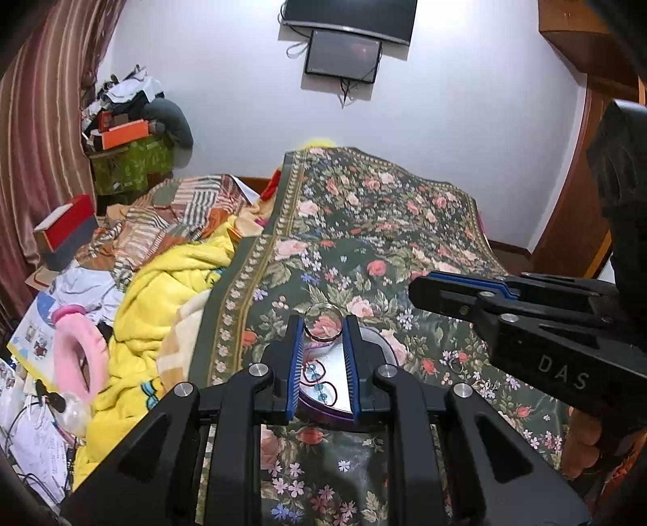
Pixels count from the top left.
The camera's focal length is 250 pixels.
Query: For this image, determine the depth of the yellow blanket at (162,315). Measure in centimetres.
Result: 29.2 cm
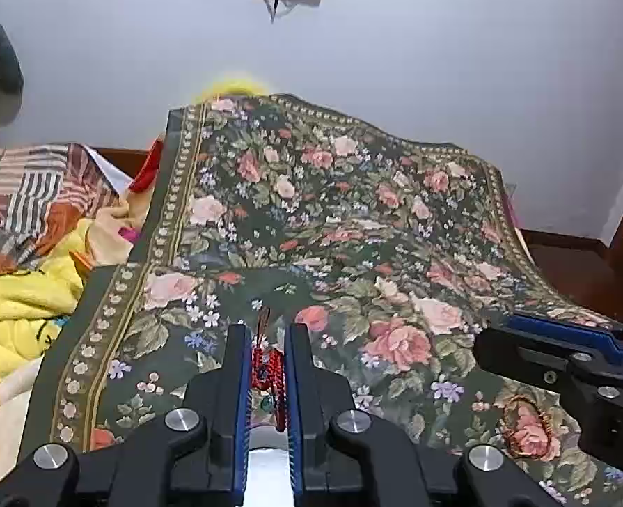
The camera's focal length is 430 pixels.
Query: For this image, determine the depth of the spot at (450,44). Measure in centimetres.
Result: 145.8 cm
